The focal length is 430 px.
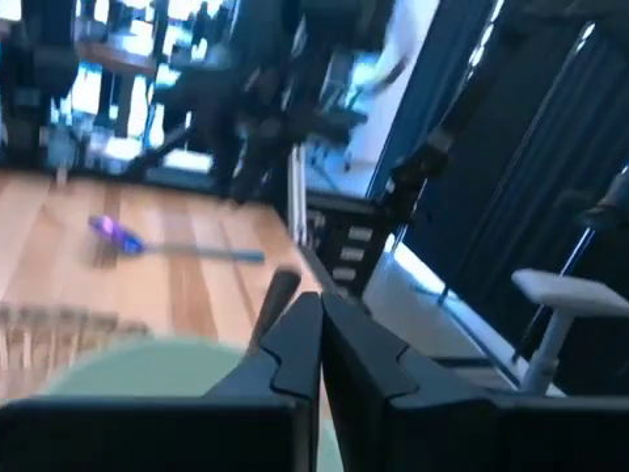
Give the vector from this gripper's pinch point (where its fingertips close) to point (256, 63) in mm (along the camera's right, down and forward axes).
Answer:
(-50, -160, 233)

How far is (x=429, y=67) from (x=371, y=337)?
287.1 cm

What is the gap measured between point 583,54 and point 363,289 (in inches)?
73.55

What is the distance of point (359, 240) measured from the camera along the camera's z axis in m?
0.768

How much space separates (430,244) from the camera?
8.923 ft

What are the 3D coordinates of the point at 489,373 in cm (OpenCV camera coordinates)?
(82.1, 64.8, 205.5)

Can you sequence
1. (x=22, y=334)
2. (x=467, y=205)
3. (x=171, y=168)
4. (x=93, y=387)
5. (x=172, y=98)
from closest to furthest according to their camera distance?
1. (x=93, y=387)
2. (x=22, y=334)
3. (x=172, y=98)
4. (x=171, y=168)
5. (x=467, y=205)

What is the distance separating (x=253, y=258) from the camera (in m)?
0.522

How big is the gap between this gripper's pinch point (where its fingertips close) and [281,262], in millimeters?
430

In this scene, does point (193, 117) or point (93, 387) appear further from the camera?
point (193, 117)

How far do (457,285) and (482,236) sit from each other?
0.315 metres

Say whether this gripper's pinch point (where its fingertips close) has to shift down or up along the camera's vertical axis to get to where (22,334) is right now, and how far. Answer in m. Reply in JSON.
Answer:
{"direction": "down", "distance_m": 0.055}

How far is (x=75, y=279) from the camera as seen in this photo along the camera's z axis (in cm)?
38.0

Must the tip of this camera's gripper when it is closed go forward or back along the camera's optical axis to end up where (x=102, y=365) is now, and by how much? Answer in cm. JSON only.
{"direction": "forward", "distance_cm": 10.5}

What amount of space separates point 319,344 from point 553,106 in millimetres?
2404

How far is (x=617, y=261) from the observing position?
180.1 centimetres

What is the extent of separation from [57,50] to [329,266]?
1.693ft

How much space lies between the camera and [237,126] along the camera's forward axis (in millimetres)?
364

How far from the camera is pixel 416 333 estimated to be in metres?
2.147

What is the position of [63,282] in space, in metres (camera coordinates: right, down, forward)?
(-0.232, 0.043, 0.373)

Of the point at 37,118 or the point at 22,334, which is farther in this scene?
the point at 37,118

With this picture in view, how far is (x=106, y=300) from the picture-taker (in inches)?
14.60

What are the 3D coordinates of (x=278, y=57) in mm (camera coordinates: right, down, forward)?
(-30, -147, 349)

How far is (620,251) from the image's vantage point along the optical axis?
70.67 inches

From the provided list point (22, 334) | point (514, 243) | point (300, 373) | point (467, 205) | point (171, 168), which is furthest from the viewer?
point (467, 205)

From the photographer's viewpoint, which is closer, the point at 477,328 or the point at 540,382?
the point at 540,382

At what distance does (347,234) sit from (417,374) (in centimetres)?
68.6
